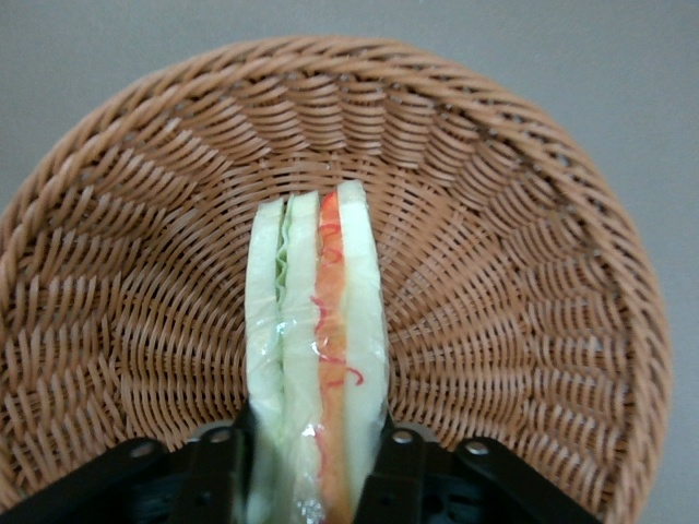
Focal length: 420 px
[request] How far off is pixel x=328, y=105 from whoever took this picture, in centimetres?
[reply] 18.0 centimetres
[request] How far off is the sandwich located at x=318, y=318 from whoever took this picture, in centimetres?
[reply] 13.6 centimetres
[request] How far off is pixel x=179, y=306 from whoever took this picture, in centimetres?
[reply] 21.7 centimetres
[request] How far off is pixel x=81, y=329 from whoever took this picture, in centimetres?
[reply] 20.4 centimetres
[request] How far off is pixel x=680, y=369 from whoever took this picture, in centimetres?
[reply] 23.6 centimetres
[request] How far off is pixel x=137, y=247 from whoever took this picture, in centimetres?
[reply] 20.9 centimetres
